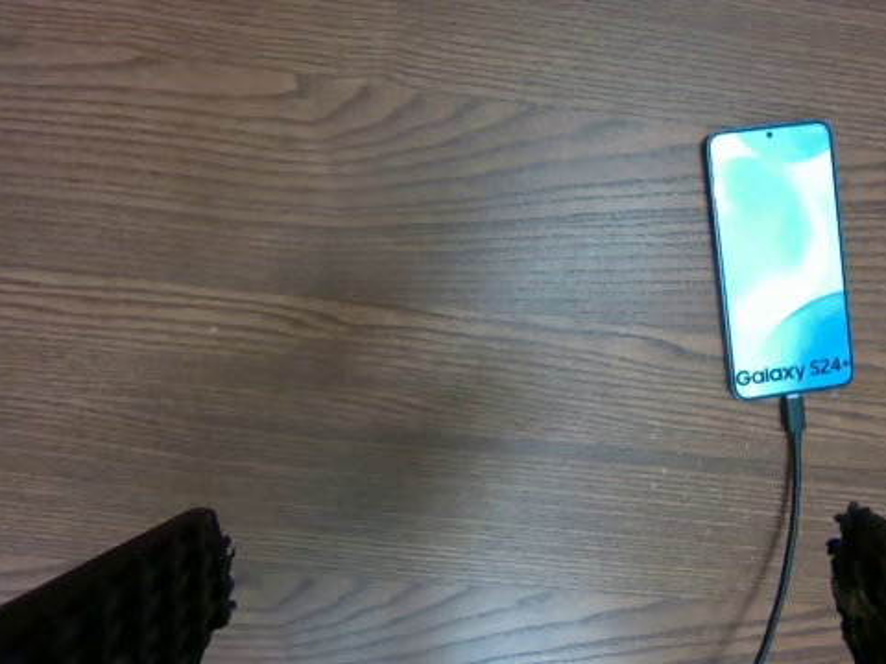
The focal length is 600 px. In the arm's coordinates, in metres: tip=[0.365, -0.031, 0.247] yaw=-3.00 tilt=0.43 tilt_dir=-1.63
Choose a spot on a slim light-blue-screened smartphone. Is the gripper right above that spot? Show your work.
Slim light-blue-screened smartphone: pixel (770, 163)
Going straight down, the gripper lands at: (473, 374)
Error right in the picture ≈ 0.168 m
Error up in the picture ≈ 0.124 m
Picture right, in the arm's axes = (cos(yaw), sin(yaw)) = (cos(-3.00), sin(-3.00)) = (-0.990, -0.141)
Picture up, in the arm's axes = (-sin(yaw), cos(yaw)) = (0.141, -0.990)
Move = error right * picture right + error up * picture up = 0.168 * (-0.990, -0.141) + 0.124 * (0.141, -0.990) = (-0.149, -0.146) m
New position = tip + move = (0.365, -0.031) + (-0.149, -0.146) = (0.216, -0.177) m
Distance to move = sqrt((-0.149)^2 + (-0.146)^2) = 0.209 m
Lined up (within 0.02 m)? 0.209 >= 0.02, so no
